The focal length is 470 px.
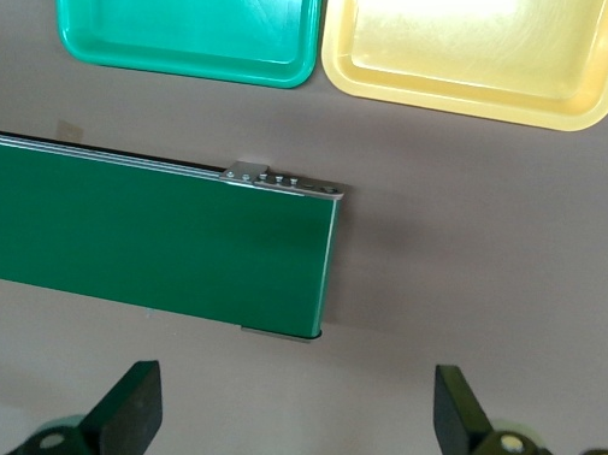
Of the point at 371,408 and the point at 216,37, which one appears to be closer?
the point at 216,37

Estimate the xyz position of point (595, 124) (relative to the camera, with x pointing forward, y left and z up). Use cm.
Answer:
(41.9, -27.7, 9.8)

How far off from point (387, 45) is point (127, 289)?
35.6 cm

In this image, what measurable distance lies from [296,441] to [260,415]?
0.194 feet

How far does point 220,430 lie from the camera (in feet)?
2.089

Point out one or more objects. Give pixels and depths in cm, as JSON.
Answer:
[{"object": "belt", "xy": [127, 241], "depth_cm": 47.3}]

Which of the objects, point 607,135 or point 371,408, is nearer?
point 607,135

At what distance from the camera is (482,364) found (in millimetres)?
533

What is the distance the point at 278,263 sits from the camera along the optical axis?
0.455 meters

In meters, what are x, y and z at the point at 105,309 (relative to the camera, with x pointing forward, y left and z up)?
(0.596, 0.245, -0.102)

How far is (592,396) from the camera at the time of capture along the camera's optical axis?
524 millimetres

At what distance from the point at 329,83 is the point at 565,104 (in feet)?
0.728

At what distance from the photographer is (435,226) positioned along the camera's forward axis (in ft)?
1.586

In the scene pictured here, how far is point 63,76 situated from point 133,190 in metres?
0.160

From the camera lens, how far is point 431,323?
1.722ft

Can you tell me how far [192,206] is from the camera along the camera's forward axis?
44.7cm

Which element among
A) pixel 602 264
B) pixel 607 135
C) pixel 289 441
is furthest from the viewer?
pixel 289 441

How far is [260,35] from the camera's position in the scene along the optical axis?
44.5cm
